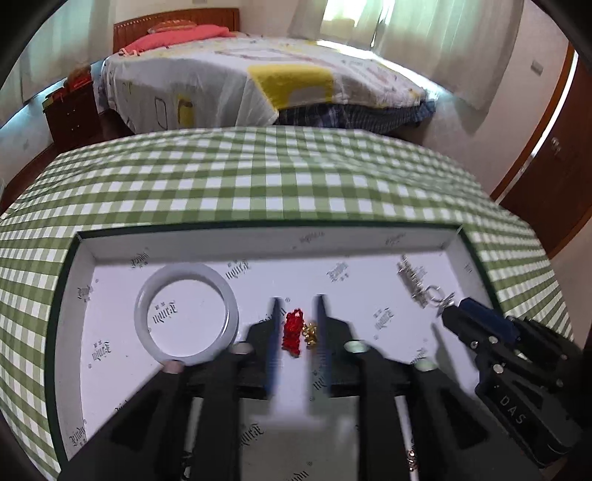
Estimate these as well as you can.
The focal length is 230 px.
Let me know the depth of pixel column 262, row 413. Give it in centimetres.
From where the picture was taken, pixel column 262, row 413 is about 10.3 cm away.
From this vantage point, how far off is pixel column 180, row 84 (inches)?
Along the camera's viewing axis, pixel column 180, row 84 is 15.0 in out.
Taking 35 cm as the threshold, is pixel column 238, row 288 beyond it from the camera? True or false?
false
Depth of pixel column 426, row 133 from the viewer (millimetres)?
Pixel column 426, row 133 sits 1291 mm from the camera.
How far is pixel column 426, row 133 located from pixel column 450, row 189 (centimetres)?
Pixel column 426, row 133 and pixel column 450, row 189 sit about 140.9 cm from each other.
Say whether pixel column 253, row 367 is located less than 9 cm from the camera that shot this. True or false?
true
